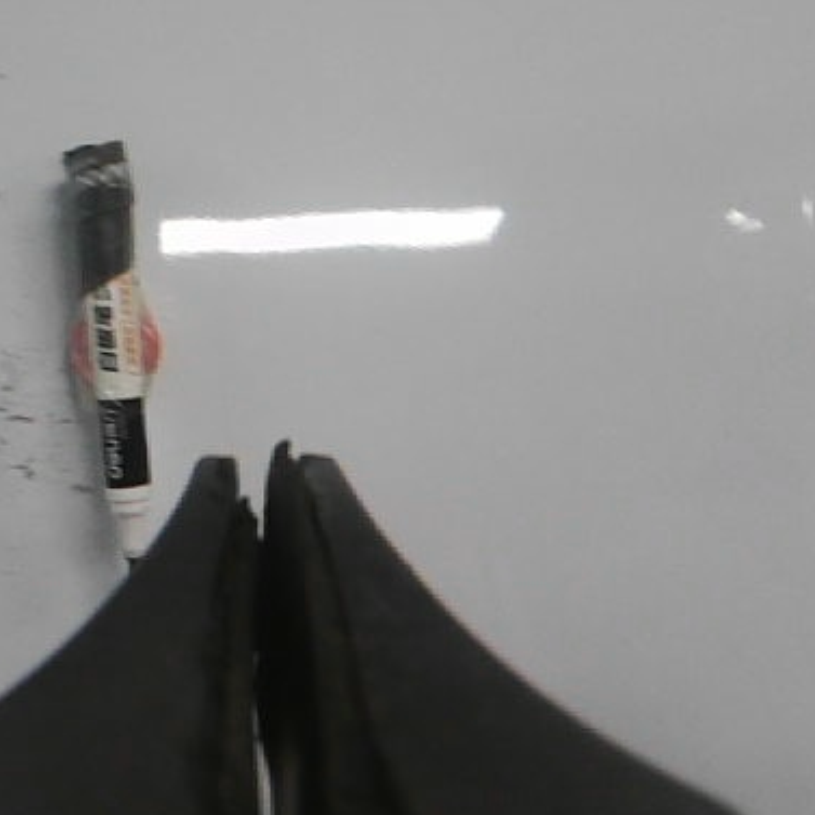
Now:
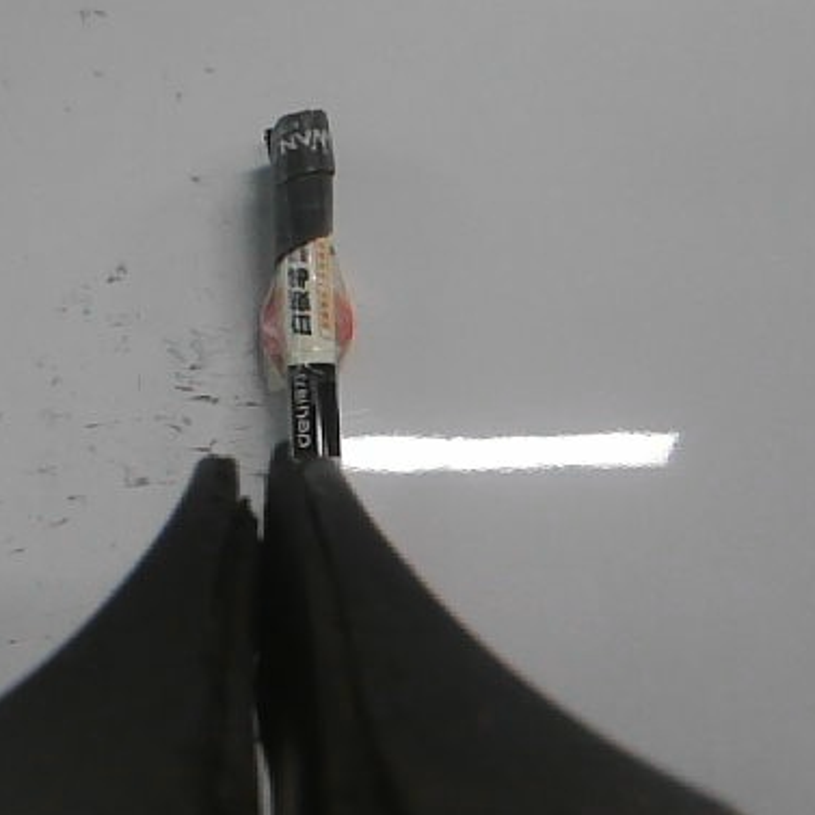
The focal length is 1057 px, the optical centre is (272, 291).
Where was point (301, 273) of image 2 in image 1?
[106, 311]
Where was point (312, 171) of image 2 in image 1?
[112, 209]
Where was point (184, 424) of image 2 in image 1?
[1, 444]
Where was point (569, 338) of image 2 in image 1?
[362, 340]
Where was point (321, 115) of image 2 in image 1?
[118, 147]
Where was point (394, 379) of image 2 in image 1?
[200, 387]
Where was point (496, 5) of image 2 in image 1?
[295, 5]
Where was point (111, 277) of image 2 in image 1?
out of view
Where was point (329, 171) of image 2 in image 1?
[129, 203]
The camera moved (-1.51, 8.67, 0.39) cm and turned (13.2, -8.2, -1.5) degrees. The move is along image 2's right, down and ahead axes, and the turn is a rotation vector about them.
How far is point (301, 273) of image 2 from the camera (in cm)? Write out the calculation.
Match in image 1: (106, 311)
Lens distortion: small
Corrected for the turn = (106, 311) rotated by (-13.2, 8.2, 1.5) degrees = (253, 556)
Shift in y = 556 − 273 = 283 px
Pixels from centre = 556 − 291 = 265 px
Depth = (focal length × move down − pixels from centre × move ahead) ÷ shift = (1057 × 8.67 − 265 × 0.39) ÷ 283 = (9164.19 − 103.35) ÷ 283 = 9060.84 ÷ 283 = 32.0 cm
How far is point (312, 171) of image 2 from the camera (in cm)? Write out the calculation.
Match in image 1: (112, 209)
Lens distortion: small
Corrected for the turn = (112, 209) rotated by (-13.2, 8.2, 1.5) degrees = (263, 452)
Shift in y = 452 − 171 = 281 px
Pixels from centre = 452 − 291 = 161 px
Depth = (focal length × move down − pixels from centre × move ahead) ÷ shift = (1057 × 8.67 − 161 × 0.39) ÷ 281 = (9164.19 − 62.79) ÷ 281 = 9101.4 ÷ 281 = 32.4 cm
